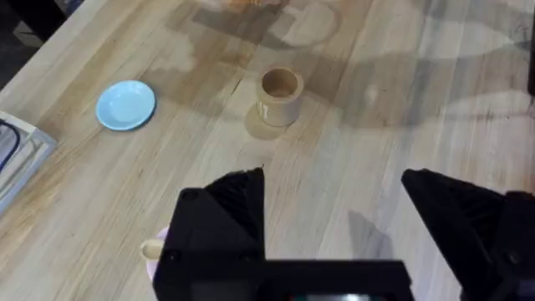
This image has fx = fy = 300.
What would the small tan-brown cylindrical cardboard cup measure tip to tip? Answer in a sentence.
It comes to about 2.9in.

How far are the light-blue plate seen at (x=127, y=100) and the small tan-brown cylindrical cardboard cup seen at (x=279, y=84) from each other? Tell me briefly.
Roughly 8.4in.

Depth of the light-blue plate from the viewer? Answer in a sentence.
The light-blue plate sits about 16.7in away.

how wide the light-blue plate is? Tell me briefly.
Just about 3.1in.

